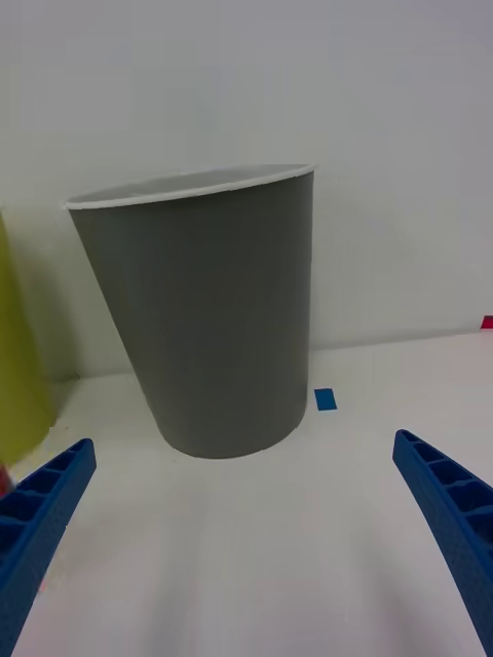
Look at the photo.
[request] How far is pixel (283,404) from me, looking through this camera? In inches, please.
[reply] 14.1 inches.
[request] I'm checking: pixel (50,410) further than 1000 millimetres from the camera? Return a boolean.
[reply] False
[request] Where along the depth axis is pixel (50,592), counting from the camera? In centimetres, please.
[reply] 26.6 centimetres.
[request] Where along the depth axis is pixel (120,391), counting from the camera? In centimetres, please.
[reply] 49.1 centimetres.
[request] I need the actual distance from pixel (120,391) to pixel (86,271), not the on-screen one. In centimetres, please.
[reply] 14.9 centimetres.
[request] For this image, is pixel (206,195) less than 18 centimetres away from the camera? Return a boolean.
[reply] False
